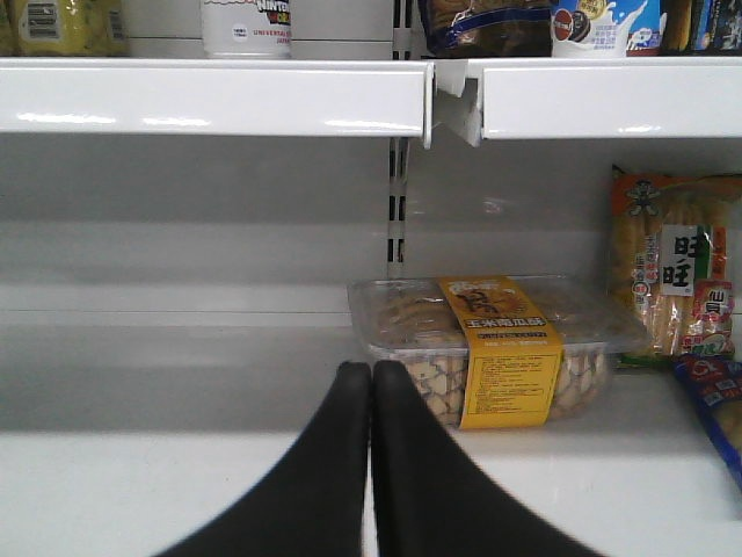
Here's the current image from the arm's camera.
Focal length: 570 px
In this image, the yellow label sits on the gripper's right.
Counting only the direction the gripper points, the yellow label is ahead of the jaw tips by 28 cm.
